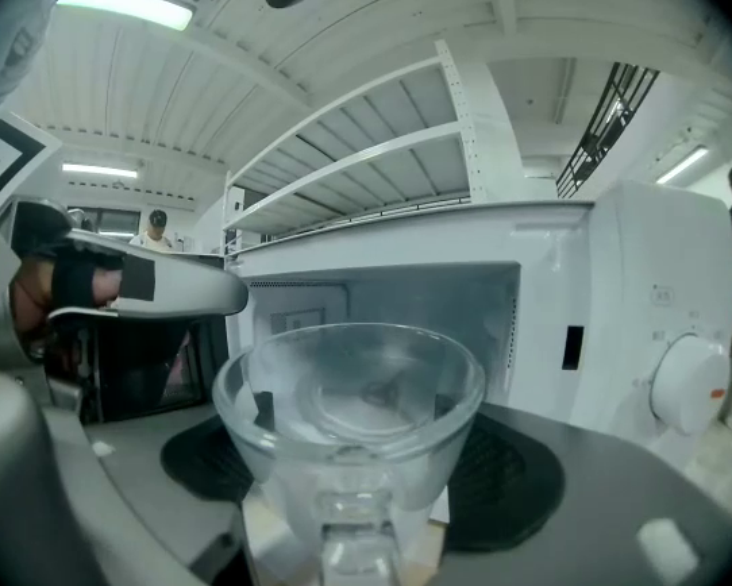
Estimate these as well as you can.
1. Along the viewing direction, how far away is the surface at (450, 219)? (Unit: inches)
Roughly 4 in
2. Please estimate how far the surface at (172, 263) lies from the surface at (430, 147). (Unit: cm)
Roughly 93 cm
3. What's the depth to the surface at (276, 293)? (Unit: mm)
Roughly 284 mm
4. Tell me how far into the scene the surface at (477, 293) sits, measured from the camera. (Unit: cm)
Roughly 32 cm
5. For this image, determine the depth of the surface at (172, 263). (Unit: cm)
Roughly 7 cm
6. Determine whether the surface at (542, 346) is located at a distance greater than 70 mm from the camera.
Yes
